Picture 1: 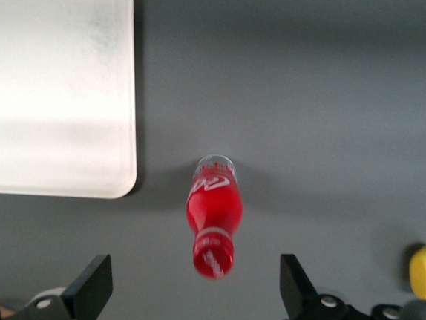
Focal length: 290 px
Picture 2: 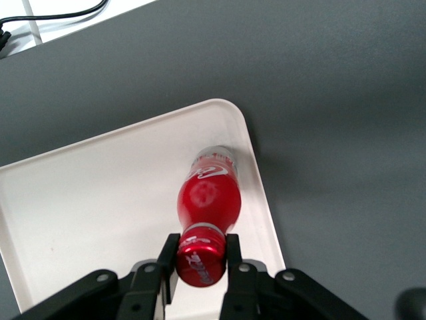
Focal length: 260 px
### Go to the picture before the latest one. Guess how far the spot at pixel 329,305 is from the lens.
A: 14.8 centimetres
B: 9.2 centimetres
B

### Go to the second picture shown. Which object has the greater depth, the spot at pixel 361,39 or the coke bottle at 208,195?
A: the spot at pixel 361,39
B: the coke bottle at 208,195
A

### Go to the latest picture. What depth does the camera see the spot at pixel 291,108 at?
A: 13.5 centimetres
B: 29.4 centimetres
B

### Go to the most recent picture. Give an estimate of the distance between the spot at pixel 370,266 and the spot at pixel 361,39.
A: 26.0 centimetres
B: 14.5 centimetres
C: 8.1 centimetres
A

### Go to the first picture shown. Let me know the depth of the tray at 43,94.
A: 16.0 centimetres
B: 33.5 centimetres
B

